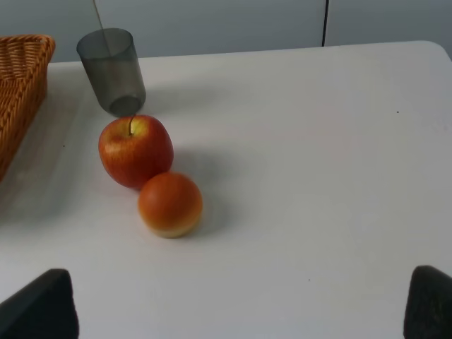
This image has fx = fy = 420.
Prompt: I'd like the distance from the camera to the red apple at x=135, y=150.
1) 0.434 meters
2) 0.243 meters
Response: 1) 0.434 meters

Prompt: Of the dark translucent cup at x=111, y=70 and the round orange-peach fruit at x=170, y=205, which has the smaller depth?
1) the dark translucent cup
2) the round orange-peach fruit
Response: 2) the round orange-peach fruit

Prompt: Can you tell whether the round orange-peach fruit at x=170, y=205 is broader than 0.04 meters?
1) No
2) Yes
Response: 2) Yes

